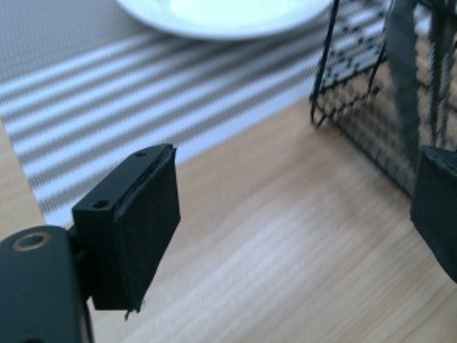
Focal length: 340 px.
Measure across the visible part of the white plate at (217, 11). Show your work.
Physical size: about 15.3 cm
Opposite edges: (130, 12), (318, 12)
Size in pixels = 318 - 130 = 188 px
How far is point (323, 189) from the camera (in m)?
0.227
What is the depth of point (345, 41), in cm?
31.7
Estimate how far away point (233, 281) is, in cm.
19.2
